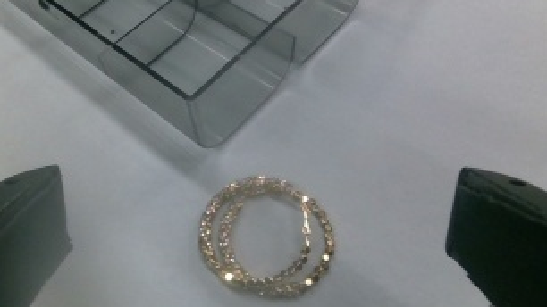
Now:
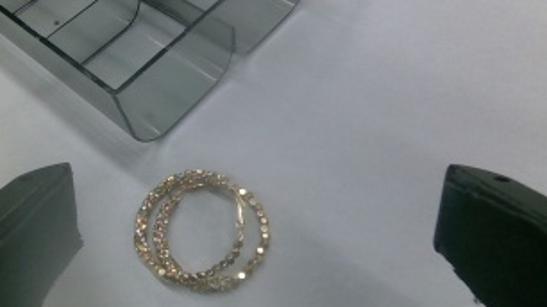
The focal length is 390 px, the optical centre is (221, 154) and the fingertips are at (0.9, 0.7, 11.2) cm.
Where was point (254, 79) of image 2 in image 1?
[310, 87]
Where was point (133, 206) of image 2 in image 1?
[196, 210]
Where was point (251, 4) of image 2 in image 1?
[310, 16]
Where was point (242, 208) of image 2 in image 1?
[307, 214]
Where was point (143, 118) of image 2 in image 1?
[207, 124]
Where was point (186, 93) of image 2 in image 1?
[247, 101]
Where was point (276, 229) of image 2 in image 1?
[340, 236]
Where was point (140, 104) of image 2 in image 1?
[207, 111]
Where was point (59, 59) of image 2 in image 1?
[132, 66]
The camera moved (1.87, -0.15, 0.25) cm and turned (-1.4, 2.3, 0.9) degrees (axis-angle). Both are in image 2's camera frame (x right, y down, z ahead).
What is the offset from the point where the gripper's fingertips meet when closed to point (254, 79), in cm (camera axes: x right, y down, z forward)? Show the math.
Same point in image 1: (310, 87)
Lens distortion: small
With the camera's turn undone = (310, 87) rotated by (1.4, -2.3, -0.9) degrees = (293, 76)
Disparity in x = 293 - 254 = 39 px
Pixels from centre = 293 - 221 = 72 px
Depth = (focal length * move right - pixels from centre * move ahead) / disparity = (390 * 1.87 - 72 * 0.25) / 39 = (729.3 - 18) / 39 = 711.3 / 39 = 18.2 cm
Right of the camera = (x - centre x) * depth / focal length = (254 - 221) * 18.2 / 390 = 1.5 cm
Down from the camera = (y - centre y) * depth / focal length = (79 - 154) * 18.2 / 390 = -3.5 cm
Offset = (right, down, depth) - fingertips = (1.5, -3.5, 18.2) - (0.9, 0.7, 11.2) = (0.6, -4.2, 7.0) cm
Would closing now pinch that exact spot? no
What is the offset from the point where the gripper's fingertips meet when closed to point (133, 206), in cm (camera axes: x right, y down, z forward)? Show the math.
Same point in image 1: (196, 210)
Lens distortion: small
With the camera's turn undone = (196, 210) rotated by (1.4, -2.3, -0.9) degrees = (181, 201)
Disparity in x = 181 - 133 = 48 px
Pixels from centre = 181 - 221 = -40 px
Depth = (focal length * move right - pixels from centre * move ahead) / disparity = (390 * 1.87 - (-40) * 0.25) / 48 = (729.3 - (-10)) / 48 = 739.3 / 48 = 15.4 cm
Right of the camera = (x - centre x) * depth / focal length = (133 - 221) * 15.4 / 390 = -3.5 cm
Down from the camera = (y - centre y) * depth / focal length = (206 - 154) * 15.4 / 390 = 2.1 cm
Offset = (right, down, depth) - fingertips = (-3.5, 2.1, 15.4) - (0.9, 0.7, 11.2) = (-4.4, 1.4, 4.2) cm
Would closing now pinch that exact spot? no
